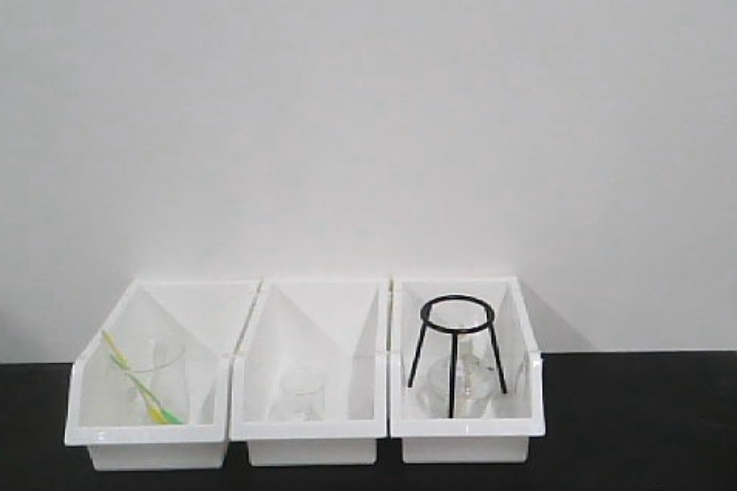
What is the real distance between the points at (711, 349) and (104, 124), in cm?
80.0
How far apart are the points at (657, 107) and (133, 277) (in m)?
0.654
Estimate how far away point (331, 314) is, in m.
0.942
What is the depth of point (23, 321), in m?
0.952
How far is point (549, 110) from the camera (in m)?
0.860
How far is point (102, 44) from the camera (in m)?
0.821
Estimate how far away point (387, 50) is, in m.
0.829
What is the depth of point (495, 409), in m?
0.875
